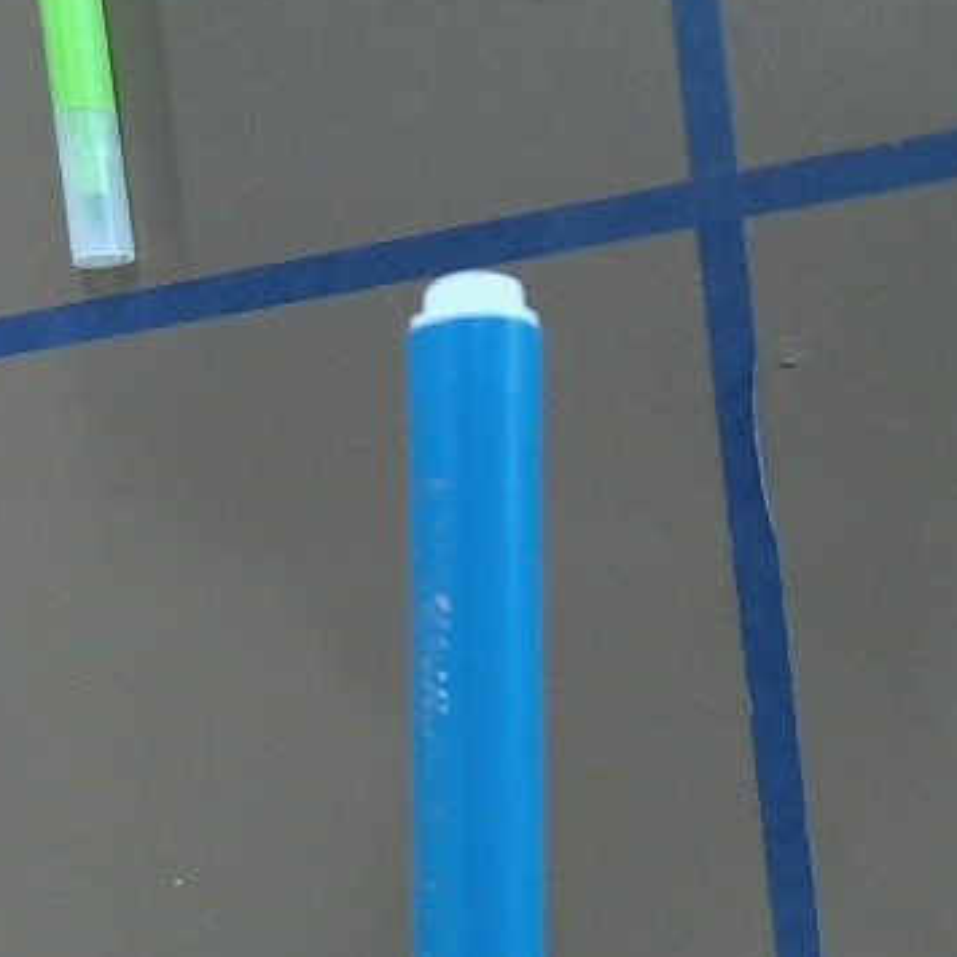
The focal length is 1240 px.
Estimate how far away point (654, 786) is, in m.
0.290
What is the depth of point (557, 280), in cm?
28.5
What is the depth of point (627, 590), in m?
0.287
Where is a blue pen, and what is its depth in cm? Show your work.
Pixel: (474, 345)
Edges: (416, 762), (542, 761)
Span in pixels = √((542 − 416)² + (762 − 761)²) = 126 px
Real span ≈ 1.3 cm
Depth = focal length × real span ÷ span in pixels = 1240 × 1.3 ÷ 126 = 12.8 cm
